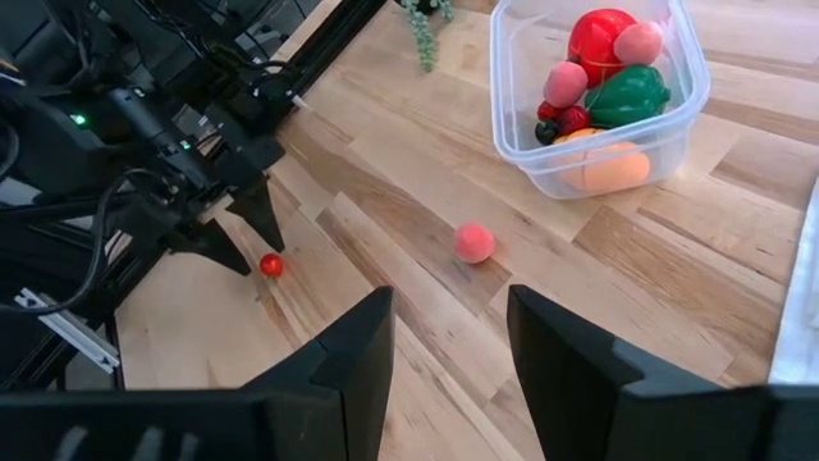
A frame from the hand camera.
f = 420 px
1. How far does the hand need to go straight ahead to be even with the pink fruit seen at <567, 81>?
In the pointing direction, the distance still to close between the jaws and the pink fruit seen at <567, 81> is 24.4 centimeters.
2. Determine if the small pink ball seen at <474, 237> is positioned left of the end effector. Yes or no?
No
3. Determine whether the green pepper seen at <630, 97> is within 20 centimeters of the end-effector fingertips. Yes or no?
No
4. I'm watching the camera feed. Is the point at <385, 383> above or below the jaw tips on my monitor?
In the photo, the point at <385, 383> is below the jaw tips.
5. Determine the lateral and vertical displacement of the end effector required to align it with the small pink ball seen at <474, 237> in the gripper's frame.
Aligning the claw with the small pink ball seen at <474, 237> in the gripper frame takes 3.3 centimeters to the right and 6.4 centimeters down.
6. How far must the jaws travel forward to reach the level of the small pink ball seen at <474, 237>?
The remaining forward travel before the fingers are even with the small pink ball seen at <474, 237> is 20.9 centimeters.
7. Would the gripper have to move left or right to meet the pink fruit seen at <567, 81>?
To line up with the pink fruit seen at <567, 81>, the gripper must shift right.
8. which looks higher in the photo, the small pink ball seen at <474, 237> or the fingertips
In the photo, the small pink ball seen at <474, 237> appears higher than the fingertips.
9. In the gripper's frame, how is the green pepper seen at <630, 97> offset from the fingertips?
Measured from the fingertips in the gripper's frame, the green pepper seen at <630, 97> lies 13.5 centimeters to the right, 4.1 centimeters up and 20.6 centimeters forward.
